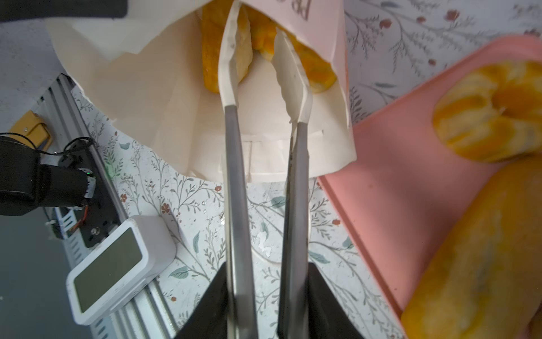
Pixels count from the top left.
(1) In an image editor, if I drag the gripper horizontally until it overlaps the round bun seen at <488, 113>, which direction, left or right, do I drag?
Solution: right
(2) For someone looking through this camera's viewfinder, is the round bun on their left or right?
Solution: right
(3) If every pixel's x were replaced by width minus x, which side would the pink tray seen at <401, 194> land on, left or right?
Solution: left
